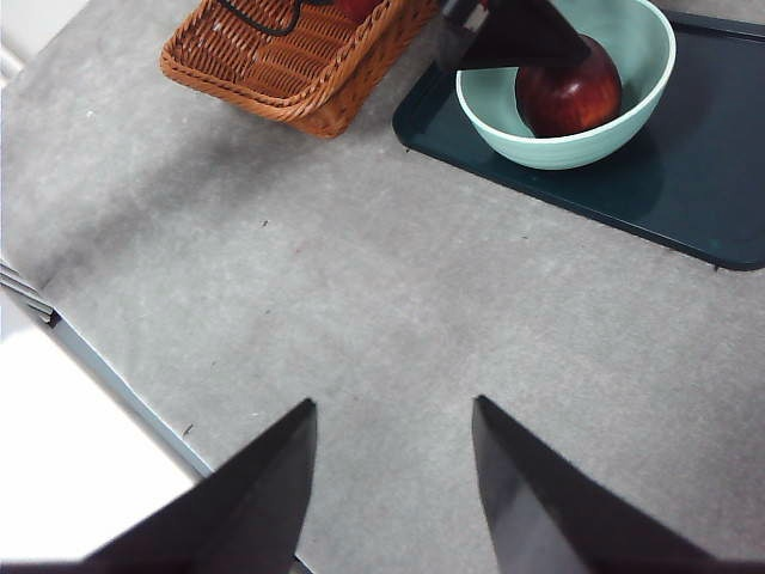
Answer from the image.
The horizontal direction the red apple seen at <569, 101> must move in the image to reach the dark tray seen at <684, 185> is right.
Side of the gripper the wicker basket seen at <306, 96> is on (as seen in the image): left
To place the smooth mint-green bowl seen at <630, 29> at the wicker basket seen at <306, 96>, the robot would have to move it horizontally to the left in the image.
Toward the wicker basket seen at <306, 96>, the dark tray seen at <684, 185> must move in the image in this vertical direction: up.
